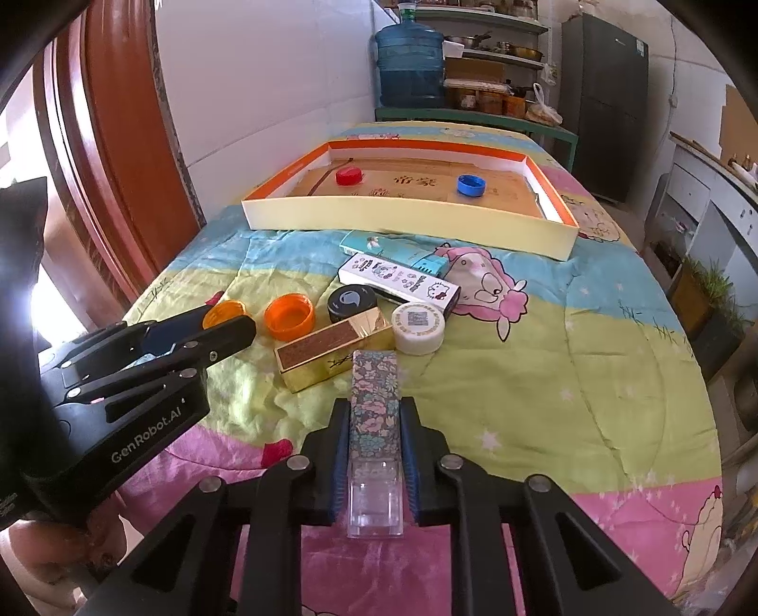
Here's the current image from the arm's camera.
**Compared to the red cap at x=348, y=176, which way vertically is the gold box at x=309, y=360 in the image, down or up?**
down

**Would the gold box at x=309, y=360 turn out too wide for fingers spreading to 1 centimetre? (yes/no)**
Yes.

**If someone dragged the gold box at x=309, y=360 to the red cap at x=348, y=176, would that drag bring the object closer to the camera or farther from it?**
farther

